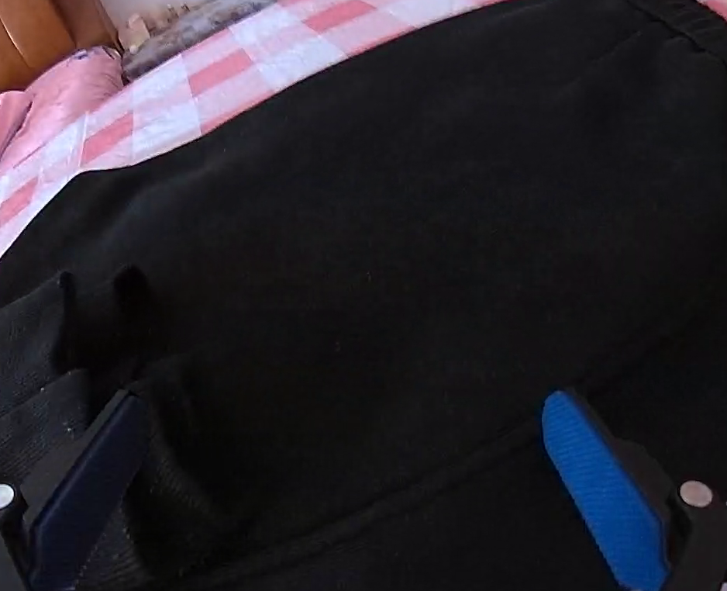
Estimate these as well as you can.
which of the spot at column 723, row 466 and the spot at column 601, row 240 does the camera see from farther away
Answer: The spot at column 601, row 240.
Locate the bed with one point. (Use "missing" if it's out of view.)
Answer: column 270, row 45
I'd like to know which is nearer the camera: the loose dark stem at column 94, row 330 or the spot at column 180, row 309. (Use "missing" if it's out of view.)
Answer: missing
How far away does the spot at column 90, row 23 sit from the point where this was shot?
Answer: 119.0cm.
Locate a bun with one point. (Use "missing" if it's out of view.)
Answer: missing
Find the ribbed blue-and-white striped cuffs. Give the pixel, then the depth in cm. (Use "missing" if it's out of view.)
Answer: missing
